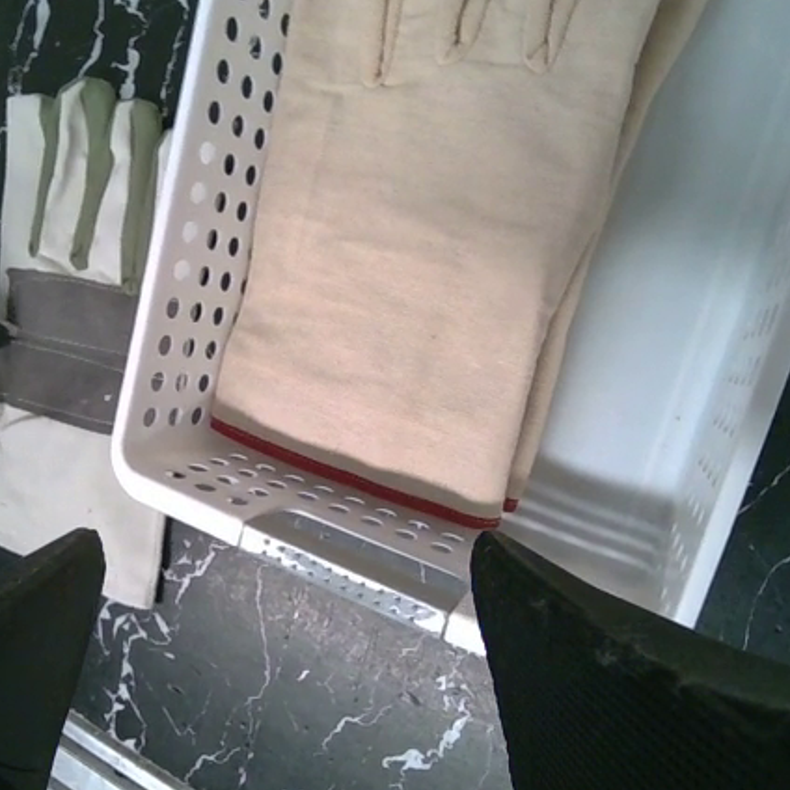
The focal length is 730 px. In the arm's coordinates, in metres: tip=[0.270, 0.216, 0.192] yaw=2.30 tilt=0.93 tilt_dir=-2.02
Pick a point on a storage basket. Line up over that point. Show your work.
Storage basket: at (721, 231)
Where the gripper would land: (460, 492)
Gap right in the image ≈ 0.087 m
Gap up in the image ≈ 0.096 m
Image right, in the arm's axes = (cos(yaw), sin(yaw)) = (cos(2.30), sin(2.30)) = (-0.666, 0.746)
Image up, in the arm's axes = (-sin(yaw), cos(yaw)) = (-0.746, -0.666)
Move = gap right × image right + gap up × image up = 0.087 × (-0.666, 0.746) + 0.096 × (-0.746, -0.666) = (-0.130, 0.001) m
Target = tip + move = (0.270, 0.216) + (-0.130, 0.001) = (0.140, 0.217) m
Length of the move = √((-0.130)² + 0.001²) = 0.130 m
Lined up before moving (within 0.02 m)? 0.130 ≥ 0.02, so no
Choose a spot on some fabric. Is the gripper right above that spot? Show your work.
Fabric: at (440, 170)
Where the gripper would land: (460, 492)
Gap right in the image ≈ -0.006 m
Gap up in the image ≈ 0.118 m
Image right, in the arm's axes = (cos(yaw), sin(yaw)) = (cos(2.30), sin(2.30)) = (-0.666, 0.746)
Image up, in the arm's axes = (-sin(yaw), cos(yaw)) = (-0.746, -0.666)
Move = gap right × image right + gap up × image up = -0.006 × (-0.666, 0.746) + 0.118 × (-0.746, -0.666) = (-0.084, -0.083) m
Target = tip + move = (0.270, 0.216) + (-0.084, -0.083) = (0.186, 0.133) m
Length of the move = √((-0.084)² + (-0.083)²) = 0.118 m
Lined up (within 0.02 m)? 0.118 ≥ 0.02, so no
